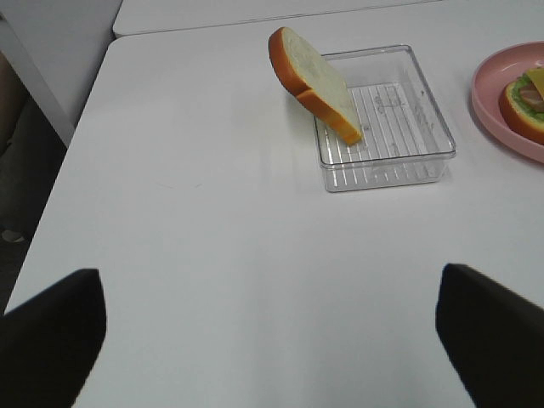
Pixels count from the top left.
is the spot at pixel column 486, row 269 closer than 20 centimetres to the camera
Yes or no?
no
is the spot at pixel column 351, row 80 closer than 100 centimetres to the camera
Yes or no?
yes
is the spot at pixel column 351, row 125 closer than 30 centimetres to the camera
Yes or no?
no
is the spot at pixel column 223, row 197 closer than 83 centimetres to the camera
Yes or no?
yes
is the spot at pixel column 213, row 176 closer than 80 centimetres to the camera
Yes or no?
yes
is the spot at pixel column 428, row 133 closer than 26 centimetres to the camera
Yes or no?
no
